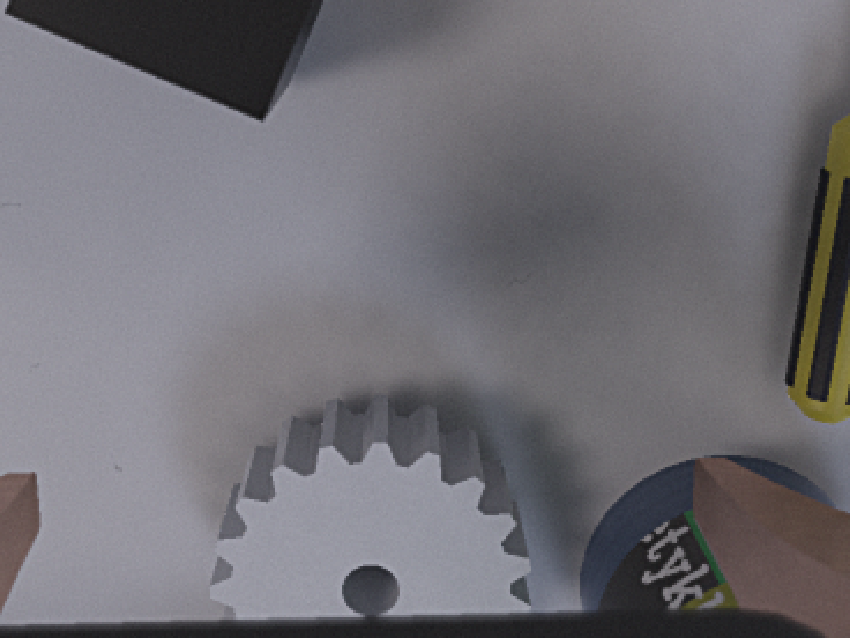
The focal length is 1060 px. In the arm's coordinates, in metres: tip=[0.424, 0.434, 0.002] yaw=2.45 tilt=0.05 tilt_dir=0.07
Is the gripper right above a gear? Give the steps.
Gear: pixel (370, 516)
Spot straight below the gripper: (375, 342)
Error right in the picture: about -0.001 m
Error up in the picture: about -0.023 m
Picture right, in the arm's axes = (cos(yaw), sin(yaw)) = (cos(2.45), sin(2.45)) = (-0.770, 0.638)
Picture up, in the arm's axes = (-sin(yaw), cos(yaw)) = (-0.638, -0.770)
Move = error right * picture right + error up * picture up = -0.001 * (-0.770, 0.638) + (-0.023) * (-0.638, -0.770) = (0.015, 0.017) m
New position = tip + move = (0.424, 0.434) + (0.015, 0.017) = (0.439, 0.451) m
Length of the move = sqrt(0.015^2 + 0.017^2) = 0.023 m
Lined up (within 0.02 m)? 0.023 >= 0.02, so no
